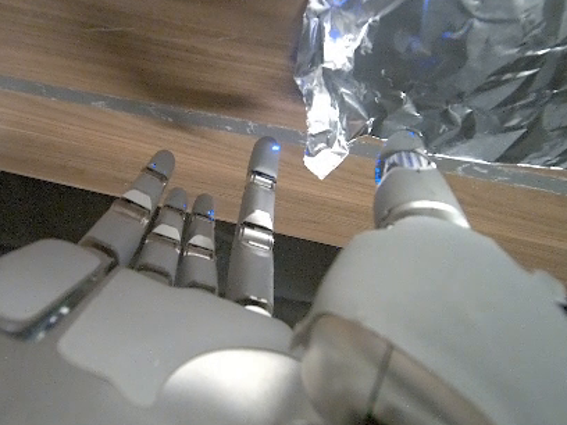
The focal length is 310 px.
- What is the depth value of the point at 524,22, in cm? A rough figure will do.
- 13 centimetres
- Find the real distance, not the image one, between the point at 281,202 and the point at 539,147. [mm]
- 202 millimetres
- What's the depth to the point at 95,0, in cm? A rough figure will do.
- 13 centimetres
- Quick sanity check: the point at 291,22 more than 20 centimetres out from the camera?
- Nope
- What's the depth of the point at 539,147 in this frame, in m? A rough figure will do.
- 0.19 metres
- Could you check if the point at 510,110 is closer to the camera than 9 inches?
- Yep
